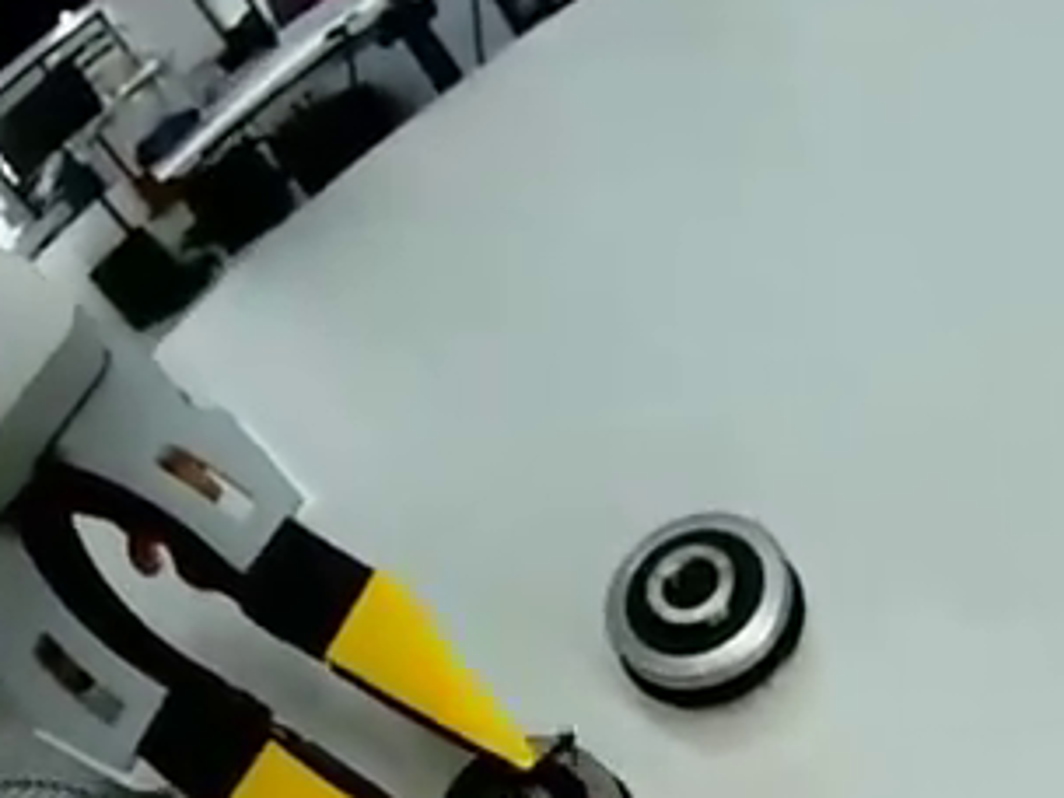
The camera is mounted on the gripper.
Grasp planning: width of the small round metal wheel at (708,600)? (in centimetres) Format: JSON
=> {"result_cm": 4.1}
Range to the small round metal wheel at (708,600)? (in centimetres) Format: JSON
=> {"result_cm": 15.0}
